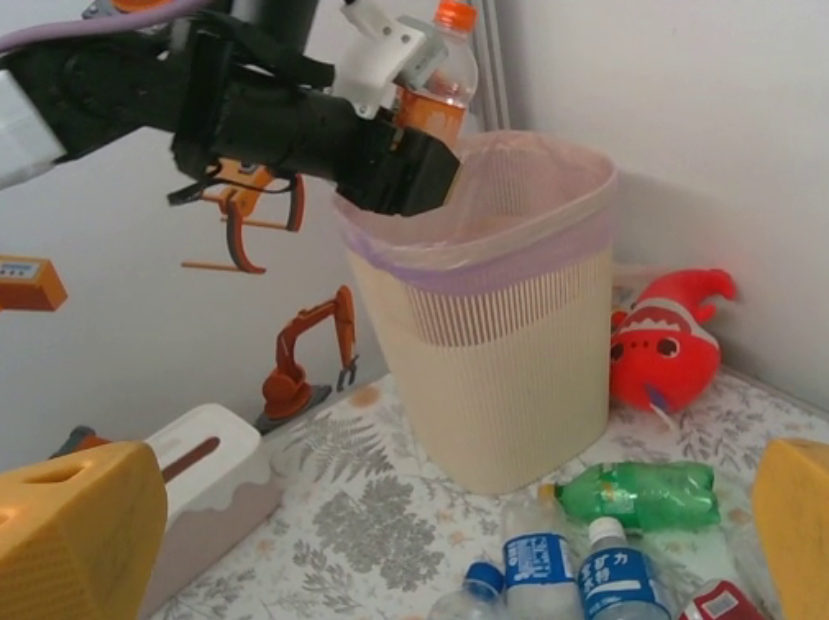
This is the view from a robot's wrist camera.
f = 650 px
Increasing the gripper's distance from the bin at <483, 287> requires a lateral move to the left.
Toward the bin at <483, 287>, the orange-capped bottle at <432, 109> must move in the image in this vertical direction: down.
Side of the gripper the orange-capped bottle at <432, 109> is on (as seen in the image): left
